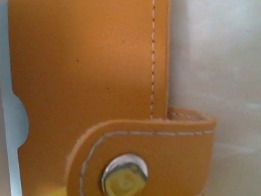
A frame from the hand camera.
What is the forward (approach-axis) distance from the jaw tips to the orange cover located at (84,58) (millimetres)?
The orange cover located at (84,58): 13 mm.

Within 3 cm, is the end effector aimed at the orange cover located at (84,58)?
No.

